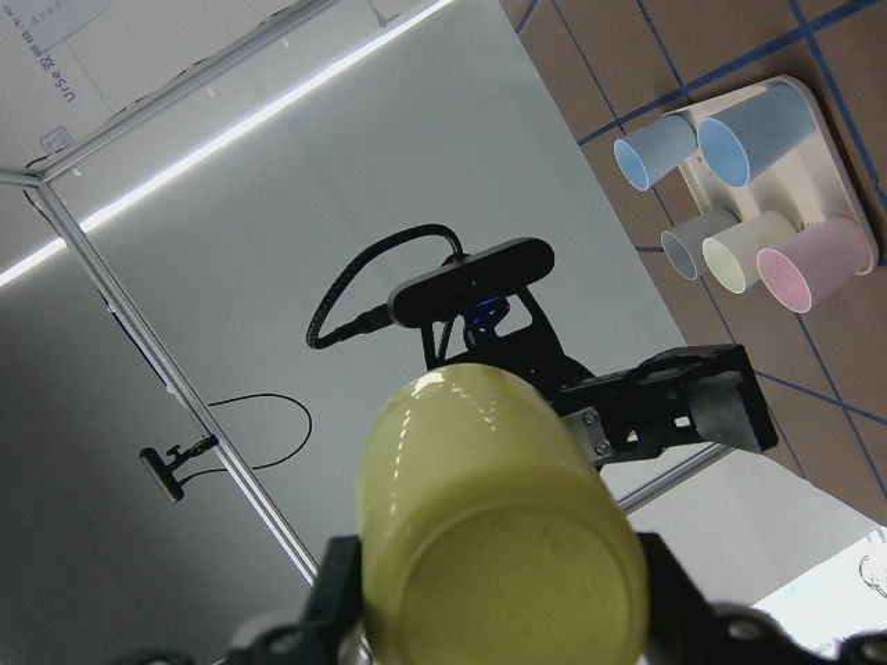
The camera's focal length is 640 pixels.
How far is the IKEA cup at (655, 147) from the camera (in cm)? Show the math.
Physical size: about 6.4 cm
Edges: (645, 126), (667, 171)
Apparent size = sqrt((667 - 645)^2 + (171 - 126)^2) = 50 px
Distance = focal length * physical size / apparent size = 640 * 6.4 / 50 = 81.9 cm
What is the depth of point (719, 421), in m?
0.232
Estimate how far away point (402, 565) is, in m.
0.124
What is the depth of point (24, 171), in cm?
114.6
